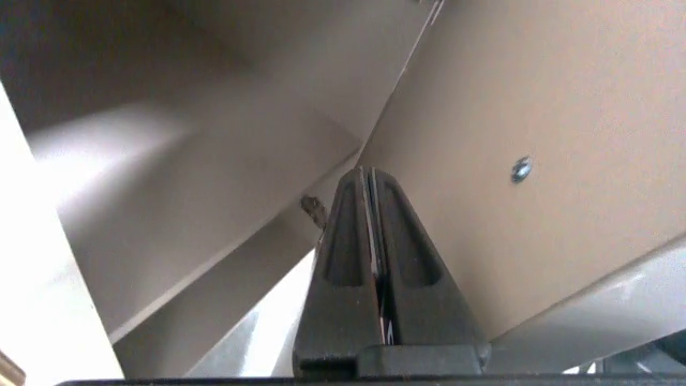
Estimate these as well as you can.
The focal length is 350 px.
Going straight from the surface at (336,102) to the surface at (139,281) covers 32.6 centimeters.
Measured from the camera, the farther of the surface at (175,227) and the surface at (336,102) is the surface at (336,102).
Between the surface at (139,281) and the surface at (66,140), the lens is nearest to the surface at (139,281).
